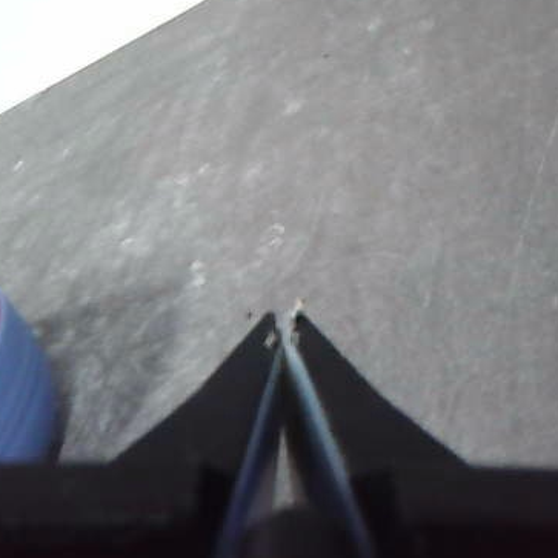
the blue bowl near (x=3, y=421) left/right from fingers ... left 4.5in
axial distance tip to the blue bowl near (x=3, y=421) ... 4.6in
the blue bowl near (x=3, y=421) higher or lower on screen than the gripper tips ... lower
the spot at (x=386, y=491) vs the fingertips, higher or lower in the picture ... lower
